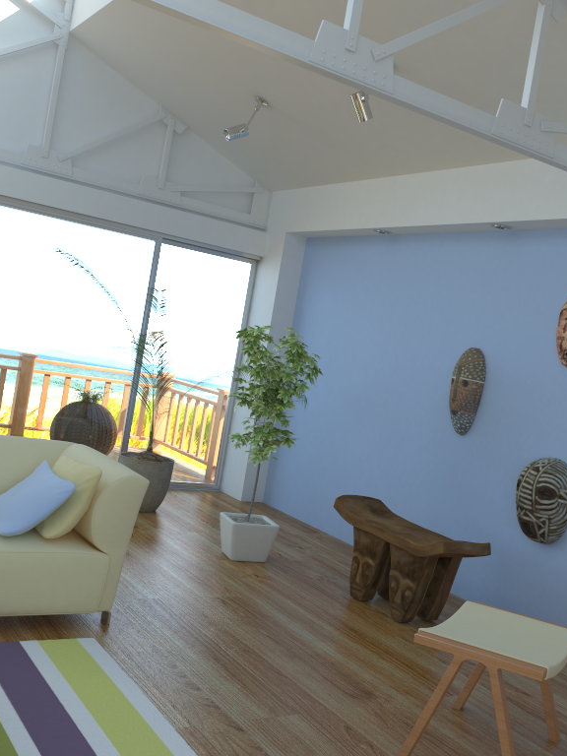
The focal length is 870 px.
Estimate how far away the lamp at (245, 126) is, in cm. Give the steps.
Endpoints: (266, 100), (227, 141)
Actual span ≈ 37.3 cm
Apparent span = sqrt((266 - 227)^2 + (141 - 100)^2) = 57 px
Depth = focal length * actual span / apparent span = 870 * 37.3 / 57 = 569.3 cm
